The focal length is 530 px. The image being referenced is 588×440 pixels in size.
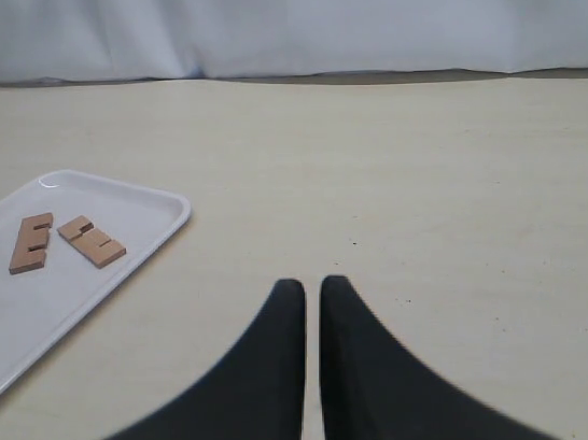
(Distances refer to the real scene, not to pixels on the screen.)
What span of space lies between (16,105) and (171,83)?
0.692ft

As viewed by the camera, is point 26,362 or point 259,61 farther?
point 259,61

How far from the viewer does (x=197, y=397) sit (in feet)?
0.232

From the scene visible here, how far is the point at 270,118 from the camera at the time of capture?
0.613 meters

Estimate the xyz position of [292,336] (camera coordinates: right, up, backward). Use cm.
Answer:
(0.0, -1.9, -9.0)

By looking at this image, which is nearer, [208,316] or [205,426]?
[205,426]

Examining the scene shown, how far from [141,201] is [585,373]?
37.8 centimetres

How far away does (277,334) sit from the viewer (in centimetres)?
9.0

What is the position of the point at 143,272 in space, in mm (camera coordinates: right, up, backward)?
(-119, -41, -422)

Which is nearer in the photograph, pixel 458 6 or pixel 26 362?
pixel 26 362

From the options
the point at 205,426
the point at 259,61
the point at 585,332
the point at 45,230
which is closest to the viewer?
the point at 205,426

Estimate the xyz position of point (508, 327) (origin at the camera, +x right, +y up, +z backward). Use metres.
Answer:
(0.136, -0.068, -0.344)

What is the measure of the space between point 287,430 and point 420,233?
0.377 m

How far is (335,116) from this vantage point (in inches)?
23.65

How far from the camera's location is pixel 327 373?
10.1cm

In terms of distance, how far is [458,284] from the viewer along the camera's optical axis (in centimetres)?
37.8

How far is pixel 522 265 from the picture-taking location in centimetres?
38.6

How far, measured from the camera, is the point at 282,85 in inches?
27.08

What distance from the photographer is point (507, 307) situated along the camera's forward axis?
0.357 m

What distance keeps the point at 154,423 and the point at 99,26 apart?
2.435 ft

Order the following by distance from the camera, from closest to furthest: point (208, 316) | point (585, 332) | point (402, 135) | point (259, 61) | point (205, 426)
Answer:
point (205, 426) < point (585, 332) < point (208, 316) < point (402, 135) < point (259, 61)

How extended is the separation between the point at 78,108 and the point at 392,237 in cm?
48.2
